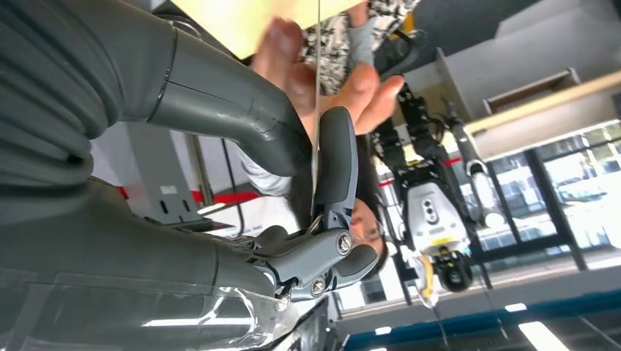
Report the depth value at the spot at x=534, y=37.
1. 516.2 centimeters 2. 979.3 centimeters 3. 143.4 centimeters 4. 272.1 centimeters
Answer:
4
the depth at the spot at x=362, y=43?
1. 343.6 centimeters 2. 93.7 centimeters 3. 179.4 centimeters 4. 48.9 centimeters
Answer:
2
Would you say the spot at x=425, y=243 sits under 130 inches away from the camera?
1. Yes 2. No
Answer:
1
